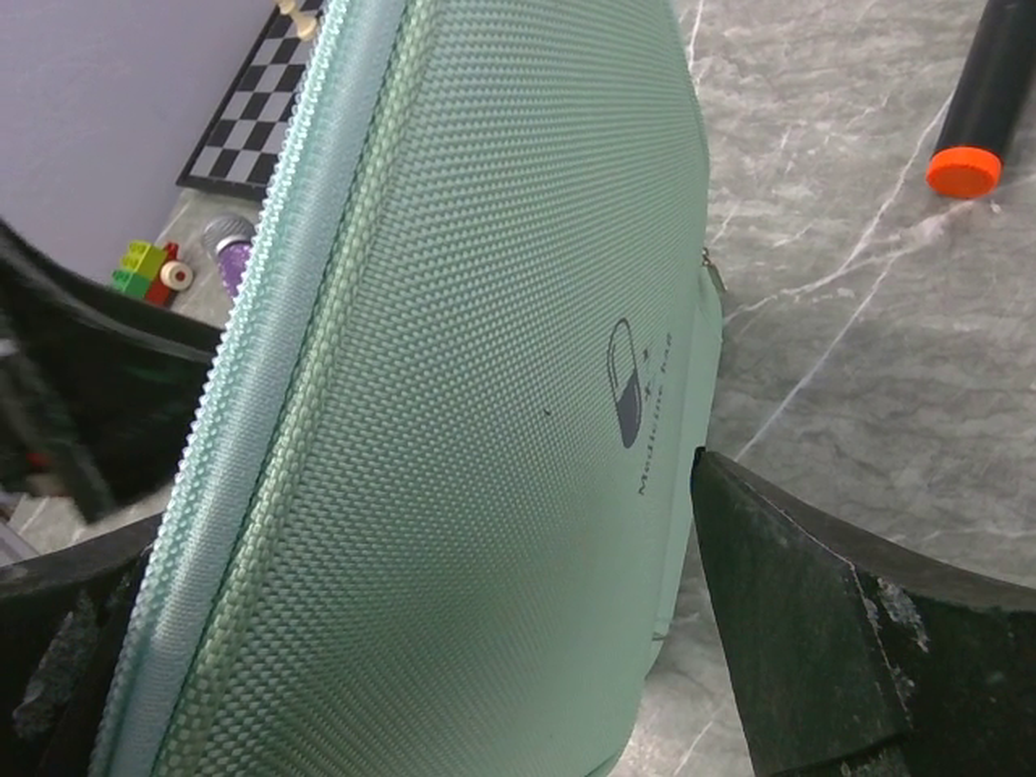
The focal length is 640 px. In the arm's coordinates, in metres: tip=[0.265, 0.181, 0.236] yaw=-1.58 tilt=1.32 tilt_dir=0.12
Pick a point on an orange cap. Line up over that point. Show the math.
Orange cap: at (962, 170)
Where the gripper would land: (720, 573)
Error right in the image ≈ 0.149 m
Error up in the image ≈ 0.188 m
Image right, in the arm's axes = (cos(yaw), sin(yaw)) = (cos(-1.58), sin(-1.58)) = (-0.009, -1.000)
Image up, in the arm's axes = (-sin(yaw), cos(yaw)) = (1.000, -0.009)
Move = error right × image right + error up × image up = 0.149 × (-0.009, -1.000) + 0.188 × (1.000, -0.009) = (0.187, -0.151) m
Target = tip + move = (0.265, 0.181) + (0.187, -0.151) = (0.452, 0.030) m
Length of the move = √(0.187² + (-0.151)²) = 0.240 m
Lined up to begin with (within 0.02 m)? 0.240 ≥ 0.02, so no
